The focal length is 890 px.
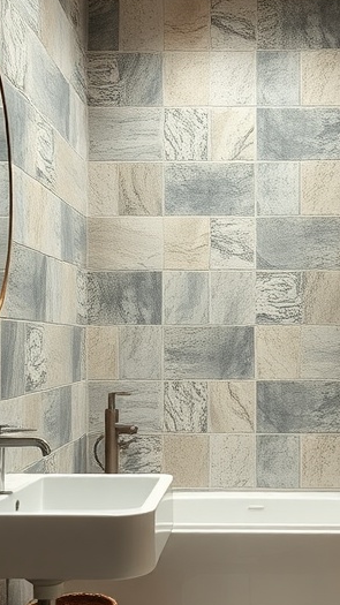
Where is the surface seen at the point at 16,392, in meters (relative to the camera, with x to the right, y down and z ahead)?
(-0.49, 0.29, 2.90)

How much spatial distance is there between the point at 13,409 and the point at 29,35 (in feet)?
4.17

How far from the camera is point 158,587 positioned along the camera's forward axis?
3.23 meters

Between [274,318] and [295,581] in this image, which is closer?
[295,581]

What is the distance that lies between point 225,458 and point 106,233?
3.80 feet

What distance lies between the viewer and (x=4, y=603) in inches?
107

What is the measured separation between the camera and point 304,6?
411 centimetres

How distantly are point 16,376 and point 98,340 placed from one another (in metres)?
1.21

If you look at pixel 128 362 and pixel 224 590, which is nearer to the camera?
pixel 224 590

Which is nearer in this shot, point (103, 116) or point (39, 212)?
point (39, 212)

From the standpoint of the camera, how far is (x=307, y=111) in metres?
4.08

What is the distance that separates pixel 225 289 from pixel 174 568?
1355 millimetres

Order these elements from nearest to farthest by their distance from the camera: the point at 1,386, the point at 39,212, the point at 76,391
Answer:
the point at 1,386 → the point at 39,212 → the point at 76,391

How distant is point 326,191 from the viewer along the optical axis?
160 inches

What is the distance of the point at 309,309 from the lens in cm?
402

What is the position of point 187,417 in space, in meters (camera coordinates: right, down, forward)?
(0.08, 0.52, 4.03)

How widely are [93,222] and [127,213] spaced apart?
0.16 metres

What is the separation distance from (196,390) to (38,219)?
3.96ft

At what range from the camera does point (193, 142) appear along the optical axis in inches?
162

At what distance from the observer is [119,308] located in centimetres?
410

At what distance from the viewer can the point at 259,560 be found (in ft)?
10.5

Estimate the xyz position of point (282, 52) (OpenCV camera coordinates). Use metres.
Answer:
(0.51, -1.12, 4.10)

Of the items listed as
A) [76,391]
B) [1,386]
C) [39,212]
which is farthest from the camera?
[76,391]
